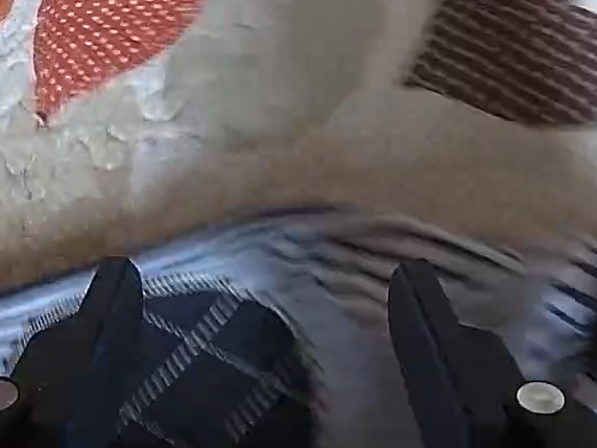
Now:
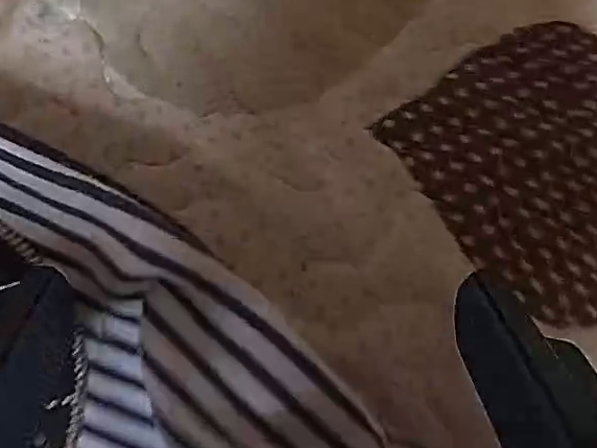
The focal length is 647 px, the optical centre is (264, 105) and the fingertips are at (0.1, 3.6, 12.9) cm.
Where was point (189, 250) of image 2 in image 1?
[332, 219]
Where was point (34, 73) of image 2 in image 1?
[170, 184]
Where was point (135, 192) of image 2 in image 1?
[276, 211]
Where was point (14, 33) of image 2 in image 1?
[141, 168]
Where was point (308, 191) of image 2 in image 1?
[387, 145]
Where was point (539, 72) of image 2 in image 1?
out of view
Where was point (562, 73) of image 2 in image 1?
out of view
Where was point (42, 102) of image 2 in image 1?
[184, 199]
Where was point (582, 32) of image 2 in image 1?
out of view
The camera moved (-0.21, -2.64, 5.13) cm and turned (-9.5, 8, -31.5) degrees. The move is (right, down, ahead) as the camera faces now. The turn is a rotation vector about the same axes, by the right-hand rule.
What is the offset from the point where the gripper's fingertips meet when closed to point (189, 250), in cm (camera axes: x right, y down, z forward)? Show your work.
Match in image 1: (332, 219)
Lens distortion: small
Without the rotation = (332, 219) rotated by (9.5, -8, 31.5) degrees = (205, 110)
Shift in y = 110 - 250 = -140 px
Pixels from centre = 110 - 105 = 5 px
Depth = (focal length · move down - pixels from centre · move ahead) / shift = (647 · (-2.64) - 5 · 5.13) / (-140) = (-1708.08 - 25.65) / (-140) = -1733.73 / (-140) = 12.4 cm
Right of the camera = (x - centre x) · depth / focal length = (189 - 264) · 12.4 / 647 = -1.4 cm
Down from the camera = (y - centre y) · depth / focal length = (250 - 105) · 12.4 / 647 = 2.8 cm
From the fingertips = (right, down, depth) - fingertips = (-1.4, 2.8, 12.4) - (0.1, 3.6, 12.9) = (-1.5, -0.8, -0.5) cm
Would the fingertips close on that exact spot? yes
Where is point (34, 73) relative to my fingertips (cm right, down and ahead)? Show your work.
Match in image 1: (170, 184)
Lens distortion: small
Without the rotation = (170, 184) rotated by (9.5, -8, 31.5) degrees = (80, -5)
Shift in y = -5 - 73 = -78 px
Pixels from centre = -5 - 105 = -110 px
Depth = (focal length · move down - pixels from centre · move ahead) / shift = (647 · (-2.64) - (-110) · 5.13) / (-78) = (-1708.08 - (-564.3)) / (-78) = -1143.78 / (-78) = 14.7 cm
Right of the camera ≈ -5.5 cm
Down from the camera ≈ -0.7 cm
From the fingertips = (right, down, depth) - fingertips = (-5.5, -0.7, 14.7) - (0.1, 3.6, 12.9) = (-5.6, -4.3, 1.8) cm
Would the fingertips close on that exact spot? no
